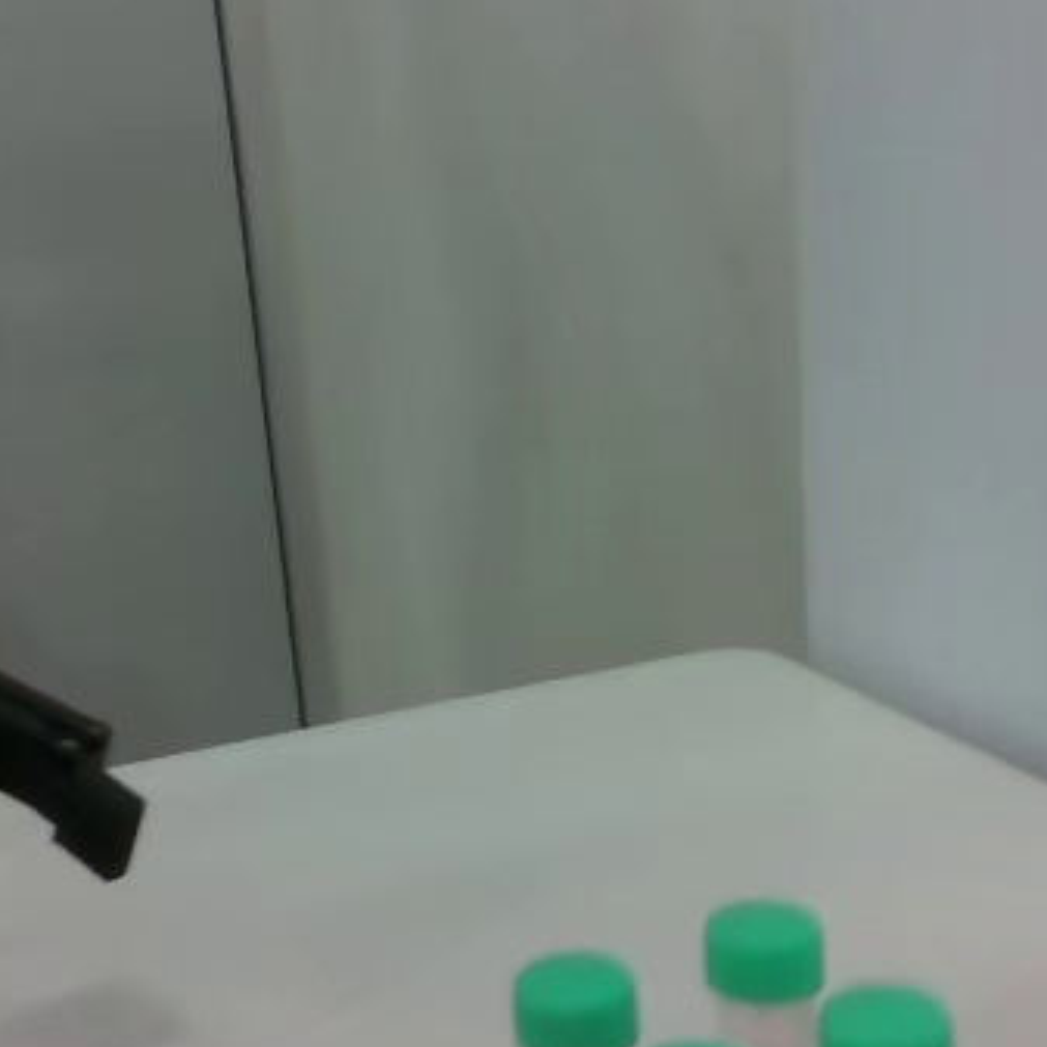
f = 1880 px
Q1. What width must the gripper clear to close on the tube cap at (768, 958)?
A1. About 1.9 centimetres.

